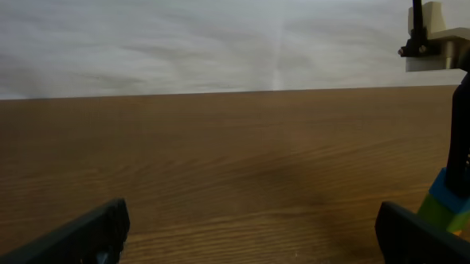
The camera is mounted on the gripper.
> Report the depth value at the blue cube at (449, 194).
a. 5.1 cm b. 21.4 cm c. 10.5 cm d. 43.8 cm
b. 21.4 cm
> Which way should the end effector shift to line up with the blue cube at (449, 194), left or right?
a. right b. left
a. right
> How much more forward travel do the fingers need to be level with the green cube at (440, 213)?
a. 10.4 cm b. 18.3 cm
a. 10.4 cm
> Relative to the gripper, is the green cube at (440, 213) on the left?
a. Yes b. No
b. No
